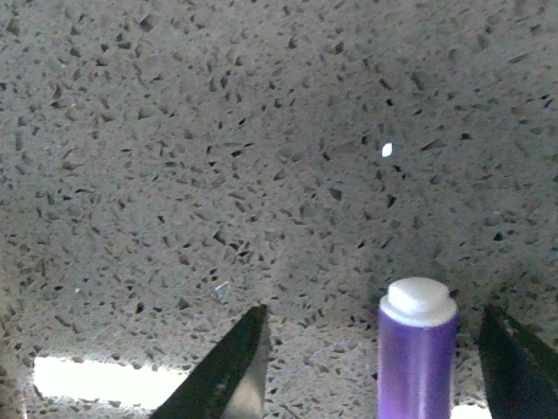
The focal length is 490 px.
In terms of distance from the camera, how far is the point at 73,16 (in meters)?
0.107

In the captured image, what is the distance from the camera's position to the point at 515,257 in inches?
3.75

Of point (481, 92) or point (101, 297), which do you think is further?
point (101, 297)

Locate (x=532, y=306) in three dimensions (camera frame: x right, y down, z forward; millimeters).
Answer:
(53, 20, 96)

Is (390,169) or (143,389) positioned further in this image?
(143,389)

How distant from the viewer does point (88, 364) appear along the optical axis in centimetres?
12.2

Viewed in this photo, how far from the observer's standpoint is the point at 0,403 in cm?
13.0

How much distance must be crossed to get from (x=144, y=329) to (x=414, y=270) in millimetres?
64

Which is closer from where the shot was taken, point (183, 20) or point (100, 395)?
point (183, 20)

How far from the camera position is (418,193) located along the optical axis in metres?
0.097

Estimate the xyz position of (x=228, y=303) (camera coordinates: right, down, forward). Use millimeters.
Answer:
(-11, 21, 111)

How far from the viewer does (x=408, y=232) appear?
9.9 cm

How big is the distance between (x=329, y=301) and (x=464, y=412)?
4.0cm

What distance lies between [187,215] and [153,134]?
19mm

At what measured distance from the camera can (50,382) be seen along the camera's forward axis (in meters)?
0.125

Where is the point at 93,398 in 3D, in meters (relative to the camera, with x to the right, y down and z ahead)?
(-0.046, 0.047, 0.123)

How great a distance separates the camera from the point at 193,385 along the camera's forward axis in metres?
0.075

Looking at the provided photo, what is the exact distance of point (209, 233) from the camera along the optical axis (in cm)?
10.9

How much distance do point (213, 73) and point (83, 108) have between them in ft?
0.099

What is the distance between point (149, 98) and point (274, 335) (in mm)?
58

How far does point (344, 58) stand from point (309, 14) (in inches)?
0.43
